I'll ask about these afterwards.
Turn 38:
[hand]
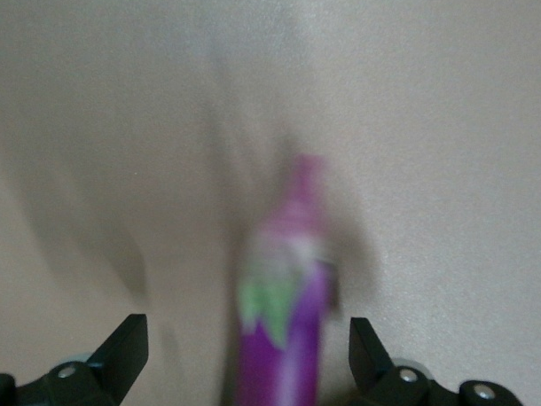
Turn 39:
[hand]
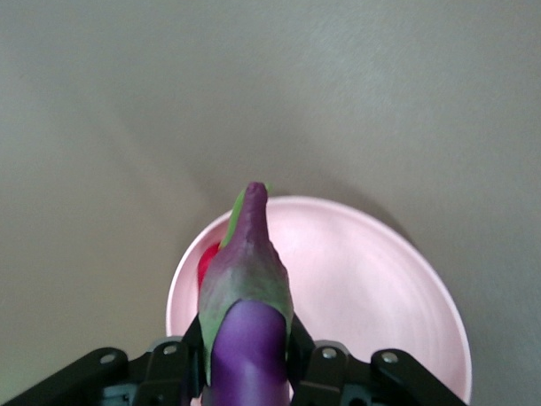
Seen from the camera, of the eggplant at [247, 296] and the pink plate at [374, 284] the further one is the pink plate.
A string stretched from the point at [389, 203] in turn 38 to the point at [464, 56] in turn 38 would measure 6.9cm.
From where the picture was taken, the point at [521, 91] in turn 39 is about 18.7cm away.
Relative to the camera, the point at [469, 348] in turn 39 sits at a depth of 19.2cm.
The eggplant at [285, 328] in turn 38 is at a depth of 14.5cm.
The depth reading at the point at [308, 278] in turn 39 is 23.4cm.
